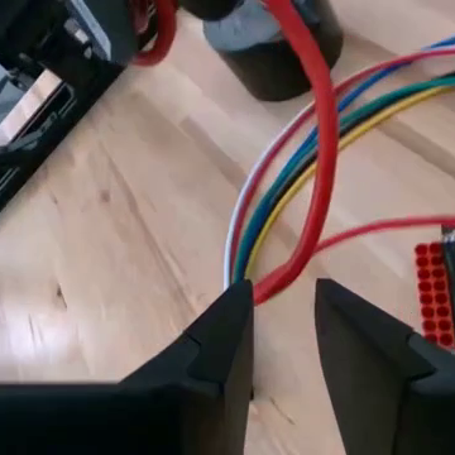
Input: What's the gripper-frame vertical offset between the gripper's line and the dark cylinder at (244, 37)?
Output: 0.081 metres up
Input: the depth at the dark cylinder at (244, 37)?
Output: about 0.324 metres
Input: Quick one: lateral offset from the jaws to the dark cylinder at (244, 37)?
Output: 0.013 metres to the left
